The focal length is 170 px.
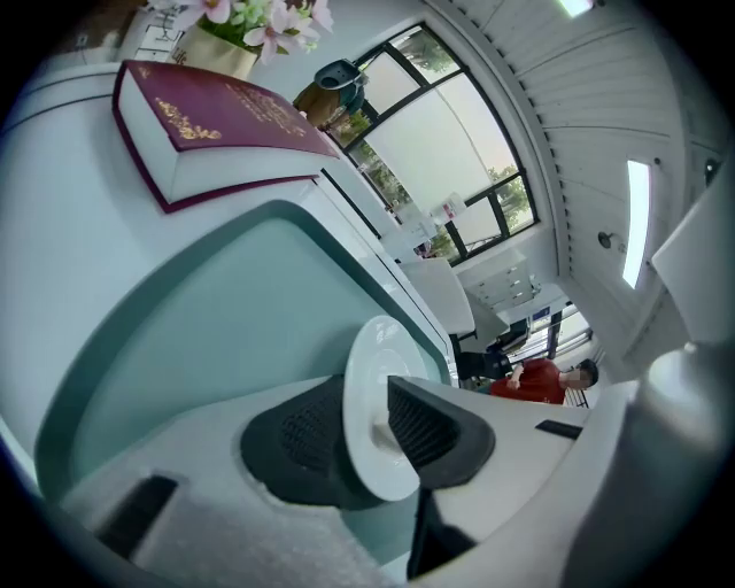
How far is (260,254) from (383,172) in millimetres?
2856

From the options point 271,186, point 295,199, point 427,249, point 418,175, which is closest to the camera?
point 271,186

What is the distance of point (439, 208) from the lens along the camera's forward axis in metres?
2.003

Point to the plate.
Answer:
[373,442]

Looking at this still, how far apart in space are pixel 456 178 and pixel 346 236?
289.9 centimetres

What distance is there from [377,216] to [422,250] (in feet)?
3.090

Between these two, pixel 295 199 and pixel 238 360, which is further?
pixel 295 199

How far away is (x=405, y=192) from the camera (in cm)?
245.9

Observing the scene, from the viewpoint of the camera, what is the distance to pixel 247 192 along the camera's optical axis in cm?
12.0

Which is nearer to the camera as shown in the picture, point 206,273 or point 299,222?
point 206,273

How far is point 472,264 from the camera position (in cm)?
273.4

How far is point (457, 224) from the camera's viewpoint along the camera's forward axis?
2.646m

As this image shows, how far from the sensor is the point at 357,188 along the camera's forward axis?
7.255 ft

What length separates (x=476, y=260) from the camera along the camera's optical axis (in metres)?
2.751

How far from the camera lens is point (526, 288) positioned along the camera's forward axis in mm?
2258

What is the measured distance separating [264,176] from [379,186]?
9.226ft

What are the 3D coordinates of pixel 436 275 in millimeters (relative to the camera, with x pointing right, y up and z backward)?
(329, 80, -782)

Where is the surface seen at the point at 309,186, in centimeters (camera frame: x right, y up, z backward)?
(-7.8, 14.3, -20.8)
